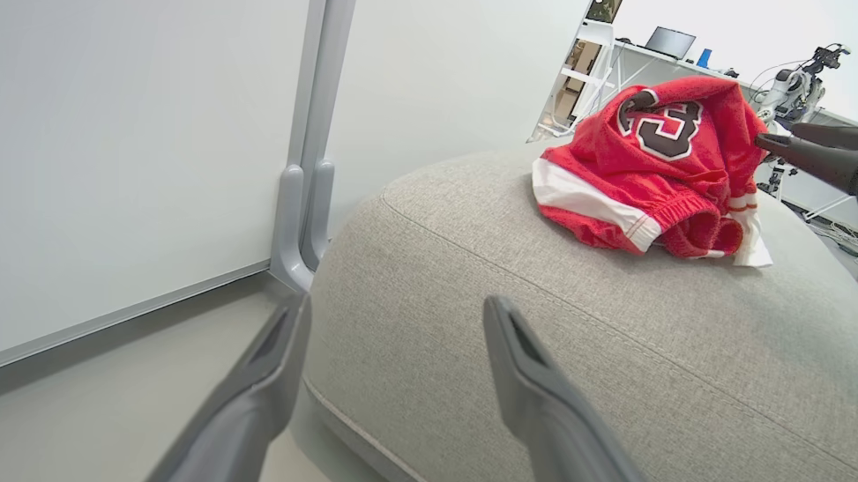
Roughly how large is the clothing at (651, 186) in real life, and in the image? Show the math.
Physical size ≈ 12.1 cm
Edges: (651, 85), (651, 245)
Size in pixels = 245 - 85 = 160 px
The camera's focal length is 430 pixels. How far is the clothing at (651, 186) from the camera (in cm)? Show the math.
Distance = focal length × physical size / size in pixels = 430 × 12.1 / 160 = 32.5 cm
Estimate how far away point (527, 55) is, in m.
1.05
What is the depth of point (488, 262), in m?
0.33
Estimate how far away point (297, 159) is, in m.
0.63
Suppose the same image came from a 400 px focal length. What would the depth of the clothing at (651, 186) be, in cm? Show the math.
Distance = focal length × physical size / size in pixels = 400 × 12.1 / 160 = 30.2 cm
